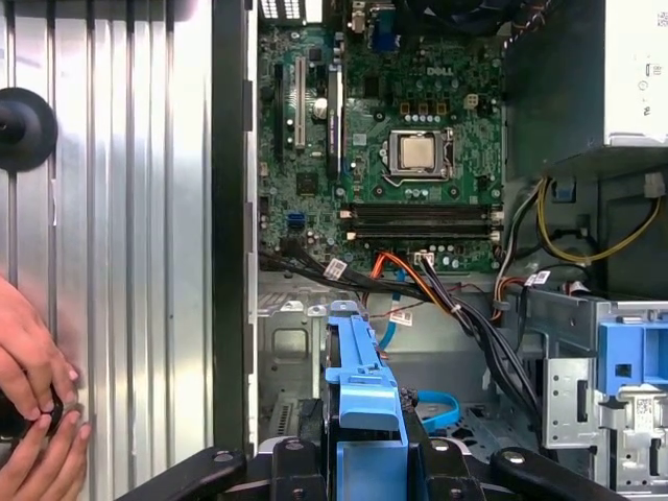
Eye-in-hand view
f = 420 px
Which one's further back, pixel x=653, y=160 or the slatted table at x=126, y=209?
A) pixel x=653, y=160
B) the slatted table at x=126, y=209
B)

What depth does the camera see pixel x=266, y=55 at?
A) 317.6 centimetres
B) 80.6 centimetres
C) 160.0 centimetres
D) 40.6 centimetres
D)

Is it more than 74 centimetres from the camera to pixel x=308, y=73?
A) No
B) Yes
A)

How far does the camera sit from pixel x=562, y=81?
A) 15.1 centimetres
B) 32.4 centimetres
B)

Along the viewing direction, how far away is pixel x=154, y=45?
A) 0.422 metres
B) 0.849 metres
A)

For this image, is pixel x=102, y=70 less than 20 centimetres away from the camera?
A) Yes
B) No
B)

